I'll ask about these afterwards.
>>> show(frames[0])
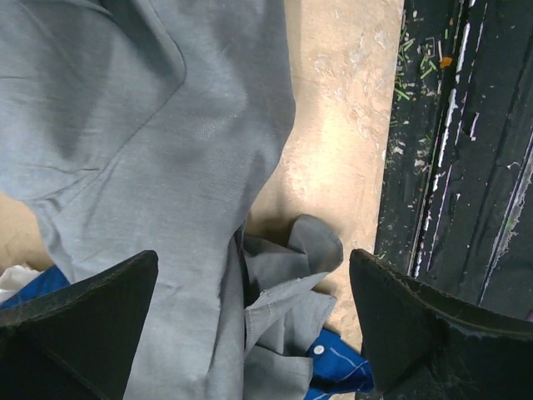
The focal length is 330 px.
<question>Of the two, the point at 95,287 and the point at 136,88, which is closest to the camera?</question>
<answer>the point at 95,287</answer>
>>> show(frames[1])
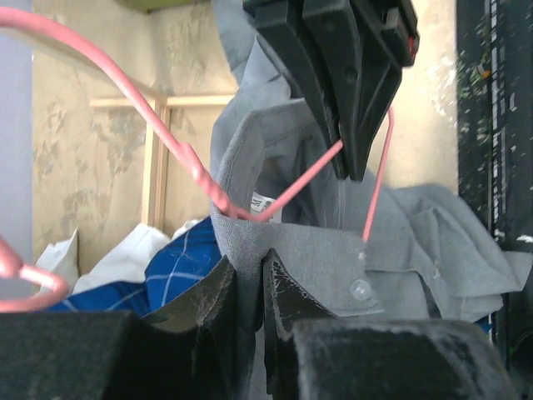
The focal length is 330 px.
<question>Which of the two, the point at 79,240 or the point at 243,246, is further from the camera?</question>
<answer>the point at 79,240</answer>
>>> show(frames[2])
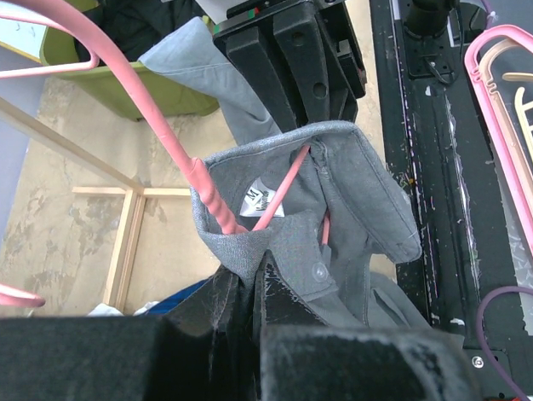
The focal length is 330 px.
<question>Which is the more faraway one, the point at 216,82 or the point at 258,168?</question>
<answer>the point at 216,82</answer>
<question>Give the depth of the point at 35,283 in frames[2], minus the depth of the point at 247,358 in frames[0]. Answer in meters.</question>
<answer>0.273 m</answer>
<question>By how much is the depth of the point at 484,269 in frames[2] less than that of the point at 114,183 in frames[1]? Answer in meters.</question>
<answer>0.108 m</answer>
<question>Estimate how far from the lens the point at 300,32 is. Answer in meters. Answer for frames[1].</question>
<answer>around 0.165 m</answer>
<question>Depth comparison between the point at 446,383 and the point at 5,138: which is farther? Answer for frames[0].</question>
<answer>the point at 5,138</answer>
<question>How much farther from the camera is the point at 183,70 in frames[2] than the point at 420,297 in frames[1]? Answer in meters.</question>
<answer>0.135 m</answer>
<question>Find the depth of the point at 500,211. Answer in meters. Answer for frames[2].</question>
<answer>around 0.449 m</answer>
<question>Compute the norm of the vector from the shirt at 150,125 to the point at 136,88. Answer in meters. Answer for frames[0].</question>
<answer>around 0.020 m</answer>
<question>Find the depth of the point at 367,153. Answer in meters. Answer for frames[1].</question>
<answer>around 0.230 m</answer>
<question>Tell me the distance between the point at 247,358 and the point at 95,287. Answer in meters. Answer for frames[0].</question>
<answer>around 0.247 m</answer>
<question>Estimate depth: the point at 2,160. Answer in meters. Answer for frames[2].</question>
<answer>around 0.641 m</answer>
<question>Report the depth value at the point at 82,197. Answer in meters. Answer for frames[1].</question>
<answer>around 0.560 m</answer>
